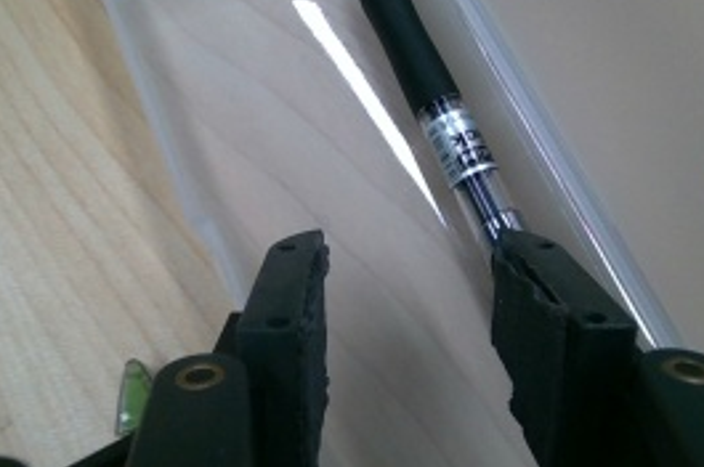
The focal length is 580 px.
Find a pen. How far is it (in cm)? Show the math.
Location: (447, 123)
Edge pixels: (407, 96), (450, 74)
Size in pixels = sqrt((450 - 407)^2 + (96 - 74)^2) = 48 px
Physical size ≈ 1.1 cm
Depth = focal length * physical size / size in pixels = 580 * 1.1 / 48 = 13.3 cm
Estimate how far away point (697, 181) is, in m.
0.142
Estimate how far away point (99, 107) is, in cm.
13.5
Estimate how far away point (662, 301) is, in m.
0.132
